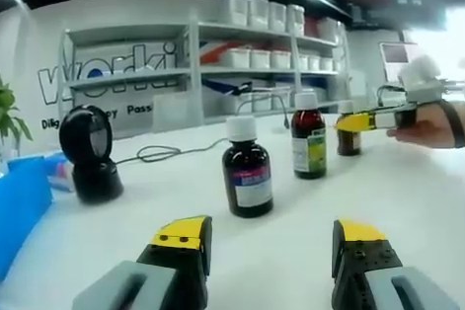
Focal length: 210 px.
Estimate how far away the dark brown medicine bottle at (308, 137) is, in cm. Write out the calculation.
Actual span: about 12.5 cm
Opposite edges: (307, 92), (310, 179)
Span in pixels = sqrt((310 - 307)^2 + (179 - 92)^2) = 87 px
Distance from the camera = focal length * actual span / span in pixels = 210 * 12.5 / 87 = 30.2 cm
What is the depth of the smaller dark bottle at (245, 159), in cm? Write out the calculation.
Actual span: about 10.6 cm
Opposite edges: (241, 117), (252, 216)
Span in pixels = sqrt((252 - 241)^2 + (216 - 117)^2) = 100 px
Distance from the camera = focal length * actual span / span in pixels = 210 * 10.6 / 100 = 22.3 cm
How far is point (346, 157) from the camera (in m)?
0.380
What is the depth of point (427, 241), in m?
0.122
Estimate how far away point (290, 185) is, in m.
0.290
